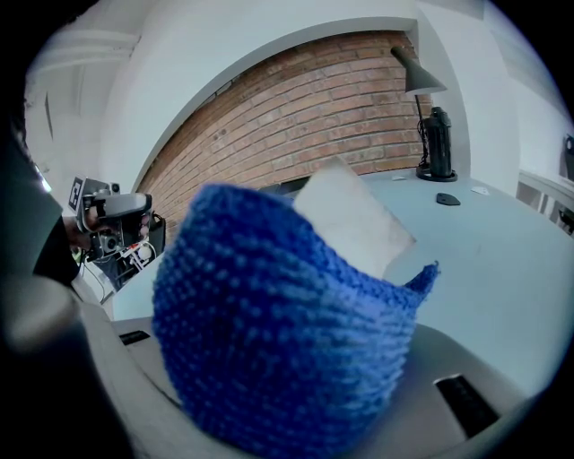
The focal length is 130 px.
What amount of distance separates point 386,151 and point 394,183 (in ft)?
0.82

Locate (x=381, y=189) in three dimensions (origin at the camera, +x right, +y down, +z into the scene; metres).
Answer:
(0.272, -0.113, 0.338)

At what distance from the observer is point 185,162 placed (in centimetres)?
82.6

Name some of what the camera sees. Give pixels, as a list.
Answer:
- cloth [279, 331]

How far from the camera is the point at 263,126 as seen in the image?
1.898 feet

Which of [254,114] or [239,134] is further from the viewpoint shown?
[239,134]

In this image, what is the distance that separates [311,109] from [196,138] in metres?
0.75

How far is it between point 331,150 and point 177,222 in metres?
1.60

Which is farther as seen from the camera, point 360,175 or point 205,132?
point 205,132

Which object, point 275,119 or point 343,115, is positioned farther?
point 275,119

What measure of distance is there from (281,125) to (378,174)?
0.49m

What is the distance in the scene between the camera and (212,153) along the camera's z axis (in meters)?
0.73

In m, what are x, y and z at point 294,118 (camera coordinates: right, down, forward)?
(0.032, -0.506, 0.523)

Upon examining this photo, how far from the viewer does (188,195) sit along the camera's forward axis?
98.2 centimetres

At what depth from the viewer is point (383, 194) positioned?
30.9 cm

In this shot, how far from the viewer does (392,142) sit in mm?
444

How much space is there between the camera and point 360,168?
0.55 metres

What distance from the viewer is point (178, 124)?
613 mm
